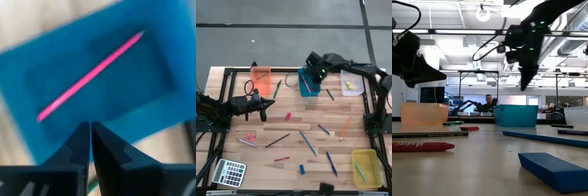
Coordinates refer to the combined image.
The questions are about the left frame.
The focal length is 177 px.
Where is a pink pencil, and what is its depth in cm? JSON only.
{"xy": [89, 76], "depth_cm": 21.8}
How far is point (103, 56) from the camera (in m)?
0.217
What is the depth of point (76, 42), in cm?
21.4
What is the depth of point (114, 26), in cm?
20.8
